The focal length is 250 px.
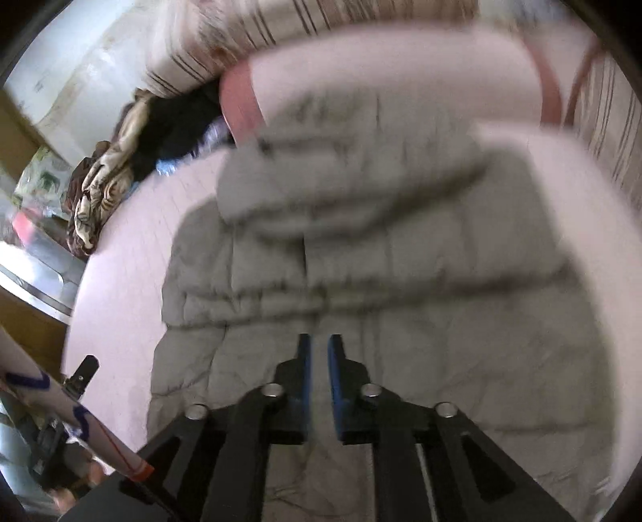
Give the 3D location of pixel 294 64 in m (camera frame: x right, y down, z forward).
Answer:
(-0.044, -0.406, 0.343)

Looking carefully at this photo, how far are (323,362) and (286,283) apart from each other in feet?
0.256

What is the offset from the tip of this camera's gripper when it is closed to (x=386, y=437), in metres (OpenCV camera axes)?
(0.018, 0.008, -0.073)

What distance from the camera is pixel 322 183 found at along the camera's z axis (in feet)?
0.666

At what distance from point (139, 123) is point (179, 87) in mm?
167

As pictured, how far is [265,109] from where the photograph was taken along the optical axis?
40.3 centimetres

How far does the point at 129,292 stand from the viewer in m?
0.372

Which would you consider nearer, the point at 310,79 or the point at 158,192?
the point at 310,79

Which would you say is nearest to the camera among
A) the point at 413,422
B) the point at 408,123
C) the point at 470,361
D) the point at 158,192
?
the point at 413,422

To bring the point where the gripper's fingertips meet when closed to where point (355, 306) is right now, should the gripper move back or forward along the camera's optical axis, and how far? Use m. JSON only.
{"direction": "forward", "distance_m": 0.099}

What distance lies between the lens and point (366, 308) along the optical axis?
226 mm

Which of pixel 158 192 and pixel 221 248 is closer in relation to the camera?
pixel 221 248

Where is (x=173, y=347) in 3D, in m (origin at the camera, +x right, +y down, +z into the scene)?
(-0.166, 0.081, 0.242)

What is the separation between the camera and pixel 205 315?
0.245 metres

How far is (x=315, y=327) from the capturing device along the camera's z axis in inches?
8.92

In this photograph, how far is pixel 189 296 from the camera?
0.818 feet

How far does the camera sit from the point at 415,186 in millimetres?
187

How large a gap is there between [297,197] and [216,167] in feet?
1.245

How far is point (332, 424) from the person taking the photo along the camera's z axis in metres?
0.175

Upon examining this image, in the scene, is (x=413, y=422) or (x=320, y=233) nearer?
(x=413, y=422)

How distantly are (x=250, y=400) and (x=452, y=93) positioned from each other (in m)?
0.546

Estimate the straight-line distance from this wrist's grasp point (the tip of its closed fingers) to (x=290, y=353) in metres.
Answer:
0.096

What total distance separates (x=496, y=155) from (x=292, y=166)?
0.236 metres

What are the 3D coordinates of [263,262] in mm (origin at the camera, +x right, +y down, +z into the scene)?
(-51, -14, 230)

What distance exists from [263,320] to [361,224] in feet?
0.428

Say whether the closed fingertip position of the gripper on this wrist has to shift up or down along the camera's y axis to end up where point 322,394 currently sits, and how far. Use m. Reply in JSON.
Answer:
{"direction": "down", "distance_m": 0.063}

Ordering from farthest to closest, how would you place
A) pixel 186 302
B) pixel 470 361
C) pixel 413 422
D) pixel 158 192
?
pixel 158 192, pixel 186 302, pixel 470 361, pixel 413 422
